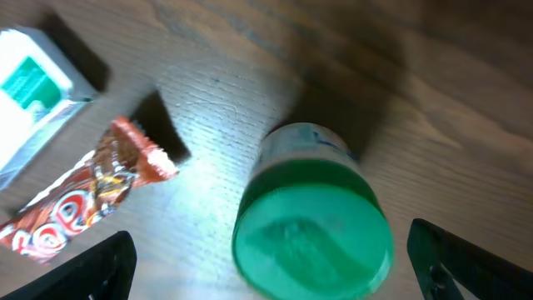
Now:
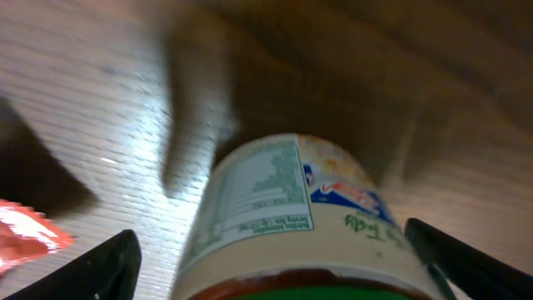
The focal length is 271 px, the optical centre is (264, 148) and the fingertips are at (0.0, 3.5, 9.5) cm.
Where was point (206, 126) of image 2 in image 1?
[268, 117]
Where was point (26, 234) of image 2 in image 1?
[154, 165]
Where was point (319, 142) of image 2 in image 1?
[323, 127]
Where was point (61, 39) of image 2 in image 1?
[195, 63]
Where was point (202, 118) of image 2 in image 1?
[267, 113]
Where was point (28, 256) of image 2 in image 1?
[152, 180]
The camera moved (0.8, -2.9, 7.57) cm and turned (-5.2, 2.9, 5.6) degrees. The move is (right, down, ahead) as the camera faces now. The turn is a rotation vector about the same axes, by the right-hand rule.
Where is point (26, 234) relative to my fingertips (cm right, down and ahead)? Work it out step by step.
In image 1: (154, 165)
Lens distortion: small
Without the rotation = (154, 165) rotated by (5.2, -2.9, -5.6) degrees = (139, 152)
Disparity in x = 139 − 26 = 113 px
Pixels from centre = 139 − 264 = -125 px
Depth = (focal length × move right − pixels from centre × move ahead) / disparity = (271 × 0.8 − (-125) × 7.57) / 113 = (216.8 − (-946.25)) / 113 = 1163.05 / 113 = 10.3 cm
Right of the camera ≈ -9.2 cm
Down from the camera ≈ 3.3 cm
Offset = (right, down, depth) − fingertips = (-9.2, 3.3, 10.3) − (0.0, 3.5, 9.5) = (-9.2, -0.2, 0.8) cm
If I closed now, would that point be between the fingertips? no
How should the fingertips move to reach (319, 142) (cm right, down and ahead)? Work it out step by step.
In image 1: (323, 127)
Lens distortion: small
Without the rotation = (323, 127) rotated by (5.2, -2.9, -5.6) degrees = (306, 97)
Disparity in y = 97 − 142 = -45 px
Pixels from centre = 97 − 148 = -51 px
Depth = (focal length × move down − pixels from centre × move ahead) / disparity = (271 × (-2.9) − (-51) × 7.57) / (-45) = (-785.9 − (-386.07)) / (-45) = -399.83 / (-45) = 8.9 cm
Right of the camera = (x − centre x) × depth / focal length = (319 − 264) × 8.9 / 271 = 1.8 cm
Down from the camera = (y − centre y) × depth / focal length = (142 − 148) × 8.9 / 271 = -0.2 cm
Offset = (right, down, depth) − fingertips = (1.8, -0.2, 8.9) − (0.0, 3.5, 9.5) = (1.8, -3.7, -0.6) cm
If I closed now, would that point be between the fingertips? no
